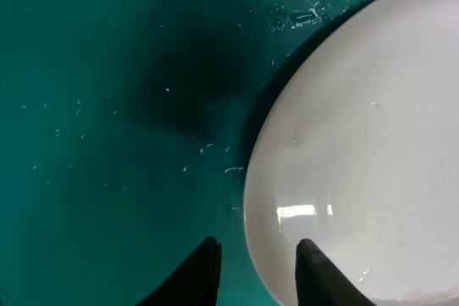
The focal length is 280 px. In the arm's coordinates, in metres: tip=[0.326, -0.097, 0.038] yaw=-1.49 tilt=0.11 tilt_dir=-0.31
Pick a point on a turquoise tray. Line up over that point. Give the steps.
Turquoise tray: at (88, 127)
Spot straight below the gripper: (254, 196)
Offset right in the picture ≈ -0.073 m
Offset up in the picture ≈ 0.033 m
Picture right, in the arm's axes = (cos(yaw), sin(yaw)) = (cos(-1.49), sin(-1.49)) = (0.081, -0.997)
Picture up, in the arm's axes = (-sin(yaw), cos(yaw)) = (0.997, 0.081)
Move = offset right × picture right + offset up × picture up = -0.073 × (0.081, -0.997) + 0.033 × (0.997, 0.081) = (0.027, 0.075) m
New position = tip + move = (0.326, -0.097) + (0.027, 0.075) = (0.353, -0.022) m
Length of the move = √(0.027² + 0.075²) = 0.080 m
Lined up to begin with (within 0.02 m)? 0.080 ≥ 0.02, so no
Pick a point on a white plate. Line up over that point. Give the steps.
White plate: at (393, 127)
Spot straight below the gripper: (254, 196)
Offset right in the picture ≈ 0.064 m
Offset up in the picture ≈ 0.033 m
Picture right, in the arm's axes = (cos(yaw), sin(yaw)) = (cos(-1.49), sin(-1.49)) = (0.081, -0.997)
Picture up, in the arm's axes = (-sin(yaw), cos(yaw)) = (0.997, 0.081)
Move = offset right × picture right + offset up × picture up = 0.064 × (0.081, -0.997) + 0.033 × (0.997, 0.081) = (0.038, -0.061) m
New position = tip + move = (0.326, -0.097) + (0.038, -0.061) = (0.364, -0.158) m
Length of the move = √(0.038² + (-0.061)²) = 0.072 m
Lined up to begin with (within 0.02 m)? 0.072 ≥ 0.02, so no
